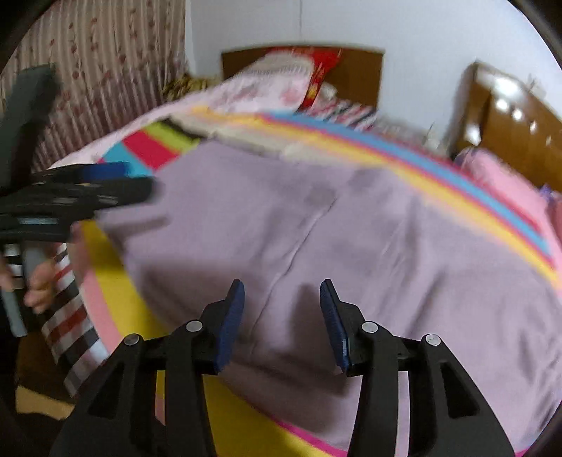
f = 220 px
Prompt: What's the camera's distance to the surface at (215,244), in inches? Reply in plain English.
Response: The depth of the surface at (215,244) is 6.8 inches.

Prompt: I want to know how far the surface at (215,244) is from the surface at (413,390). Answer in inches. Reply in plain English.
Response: distance from the surface at (215,244) to the surface at (413,390) is roughly 6.5 inches

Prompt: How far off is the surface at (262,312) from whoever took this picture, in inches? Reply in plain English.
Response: The surface at (262,312) has a depth from the camera of 5.1 inches.

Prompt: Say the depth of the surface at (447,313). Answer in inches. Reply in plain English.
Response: From the lens, the surface at (447,313) is about 5.4 inches away.

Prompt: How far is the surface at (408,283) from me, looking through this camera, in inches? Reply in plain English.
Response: From where the picture was taken, the surface at (408,283) is about 6.0 inches away.

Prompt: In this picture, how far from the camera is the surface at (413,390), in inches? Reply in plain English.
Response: The range from the camera to the surface at (413,390) is 2.1 inches.

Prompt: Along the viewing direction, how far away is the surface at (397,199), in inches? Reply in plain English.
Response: The surface at (397,199) is at a depth of 8.5 inches.

